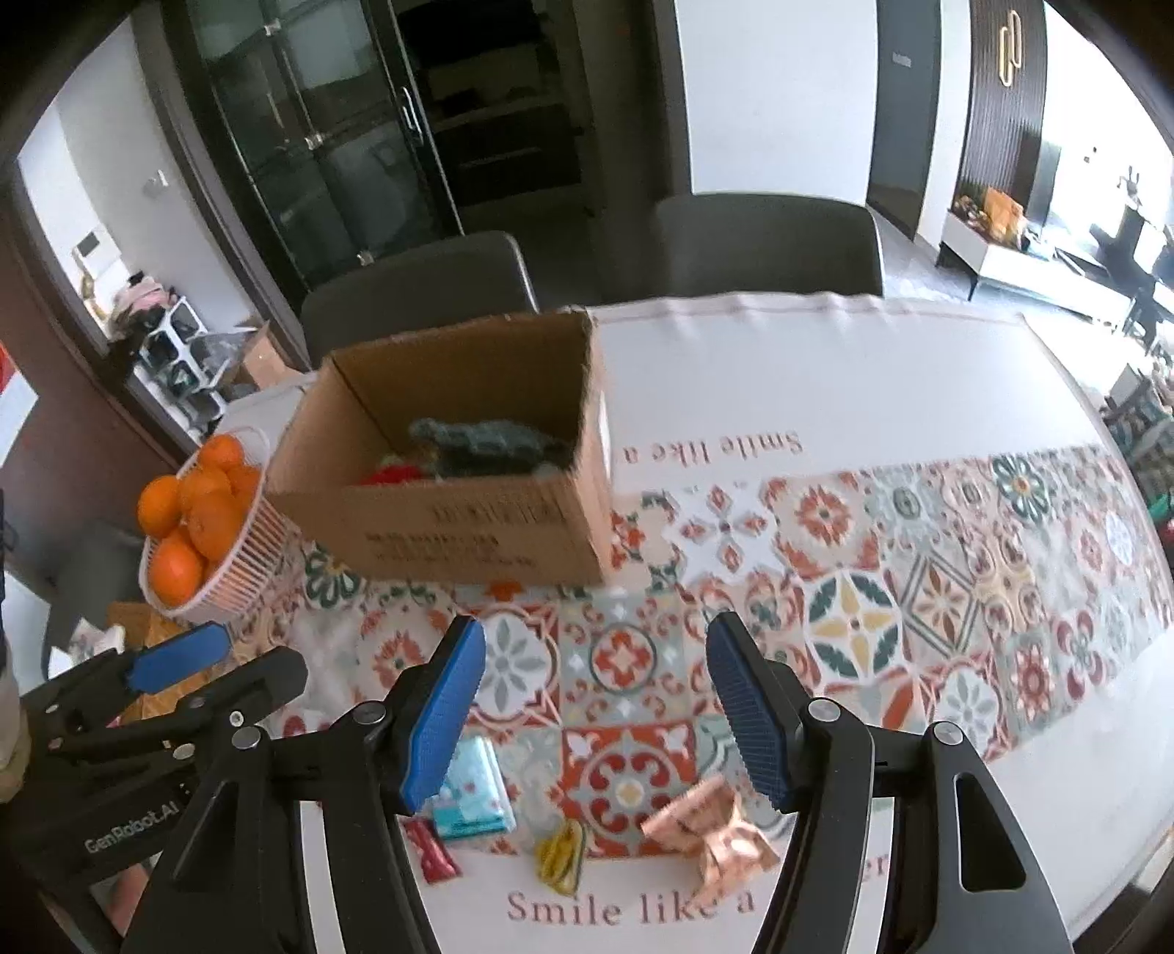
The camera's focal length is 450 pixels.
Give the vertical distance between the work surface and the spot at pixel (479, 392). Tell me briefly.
It's 3.3in up.
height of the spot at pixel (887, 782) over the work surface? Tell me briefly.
It's 9.4in up.
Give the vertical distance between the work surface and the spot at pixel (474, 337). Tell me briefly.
Its height is 5.6in.
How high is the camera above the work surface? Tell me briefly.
It's 12.9in up.
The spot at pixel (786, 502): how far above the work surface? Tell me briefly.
Its height is 0.0in.
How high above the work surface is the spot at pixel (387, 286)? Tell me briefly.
Its height is 3.2in.
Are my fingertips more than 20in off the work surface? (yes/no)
No
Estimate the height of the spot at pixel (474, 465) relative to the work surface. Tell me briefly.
Its height is 4.5in.
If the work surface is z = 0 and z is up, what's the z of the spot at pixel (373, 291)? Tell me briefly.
Its height is 3.2in.
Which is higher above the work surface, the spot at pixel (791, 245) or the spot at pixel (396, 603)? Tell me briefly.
The spot at pixel (791, 245) is higher.
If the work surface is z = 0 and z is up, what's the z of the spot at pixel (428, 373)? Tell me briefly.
It's 4.4in up.
